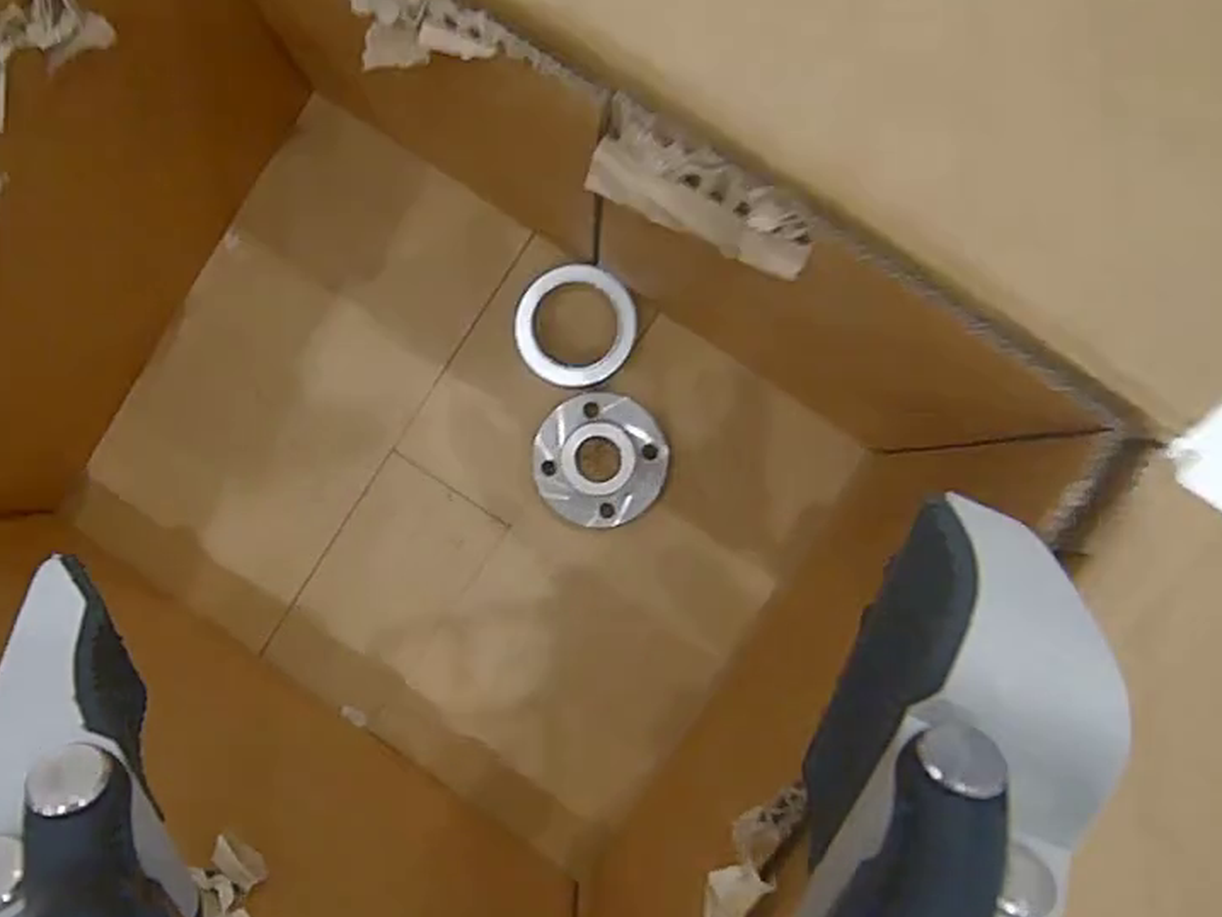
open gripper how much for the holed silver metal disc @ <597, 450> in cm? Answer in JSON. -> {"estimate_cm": 5.6}
